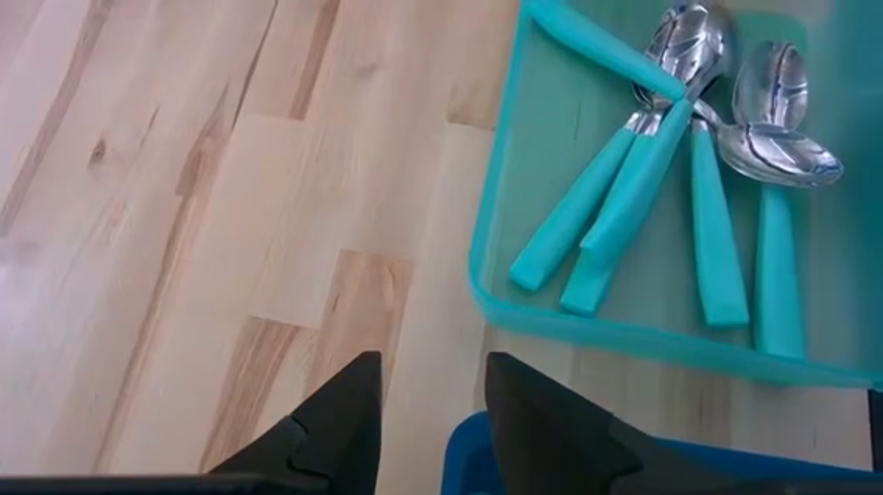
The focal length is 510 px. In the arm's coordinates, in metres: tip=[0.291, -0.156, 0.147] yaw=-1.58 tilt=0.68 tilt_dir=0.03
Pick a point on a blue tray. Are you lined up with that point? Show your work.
Blue tray: at (458, 469)
Going straight down, the gripper lands at: (421, 422)
Gap right in the image ≈ 0.018 m
Gap up in the image ≈ -0.023 m
Image right, in the arm's axes = (cos(yaw), sin(yaw)) = (cos(-1.58), sin(-1.58)) = (-0.009, -1.000)
Image up, in the arm's axes = (-sin(yaw), cos(yaw)) = (1.000, -0.009)
Move = gap right * image right + gap up * image up = 0.018 * (-0.009, -1.000) + (-0.023) * (1.000, -0.009) = (-0.023, -0.018) m
Goal = tip + move = (0.291, -0.156) + (-0.023, -0.018) = (0.268, -0.174) m
Distance to move = sqrt((-0.023)^2 + (-0.018)^2) = 0.029 m
Lined up (within 0.02 m)? 0.029 >= 0.02, so no
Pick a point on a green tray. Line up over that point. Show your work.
Green tray: at (492, 234)
Going straight down, the gripper lands at: (421, 422)
Gap right in the image ≈ 0.043 m
Gap up in the image ≈ 0.101 m
Image right, in the arm's axes = (cos(yaw), sin(yaw)) = (cos(-1.58), sin(-1.58)) = (-0.009, -1.000)
Image up, in the arm's axes = (-sin(yaw), cos(yaw)) = (1.000, -0.009)
Move = gap right * image right + gap up * image up = 0.043 * (-0.009, -1.000) + 0.101 * (1.000, -0.009) = (0.101, -0.044) m
Goal = tip + move = (0.291, -0.156) + (0.101, -0.044) = (0.392, -0.200) m
Distance to move = sqrt(0.101^2 + (-0.044)^2) = 0.110 m
Lined up already (within 0.02 m)? 0.110 >= 0.02, so no
